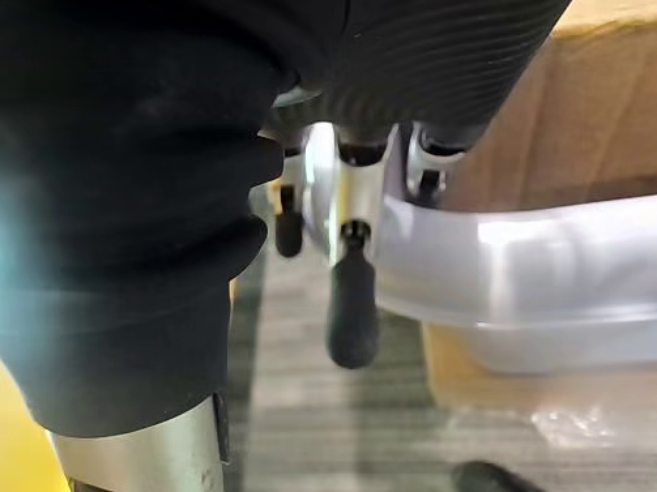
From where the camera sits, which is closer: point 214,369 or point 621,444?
point 214,369

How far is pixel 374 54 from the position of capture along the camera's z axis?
0.078m

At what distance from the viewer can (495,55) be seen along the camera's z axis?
3.23 inches

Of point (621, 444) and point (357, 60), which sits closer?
point (357, 60)

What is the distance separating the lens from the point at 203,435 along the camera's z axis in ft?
0.239

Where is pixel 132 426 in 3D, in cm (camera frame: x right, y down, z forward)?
(-3.3, 3.0, 6.2)

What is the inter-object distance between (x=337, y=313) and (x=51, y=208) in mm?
84

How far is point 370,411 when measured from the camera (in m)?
0.556

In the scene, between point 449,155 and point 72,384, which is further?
point 449,155

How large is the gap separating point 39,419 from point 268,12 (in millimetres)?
75

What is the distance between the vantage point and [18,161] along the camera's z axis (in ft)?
0.149

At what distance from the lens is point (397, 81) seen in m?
0.086

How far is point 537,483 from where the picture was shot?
471 millimetres

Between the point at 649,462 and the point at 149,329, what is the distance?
2.000 ft

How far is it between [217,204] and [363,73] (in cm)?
4.2

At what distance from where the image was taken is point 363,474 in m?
0.521

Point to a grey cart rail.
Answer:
[572,279]

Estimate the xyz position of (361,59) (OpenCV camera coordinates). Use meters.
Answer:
(0.006, -0.035, 0.079)
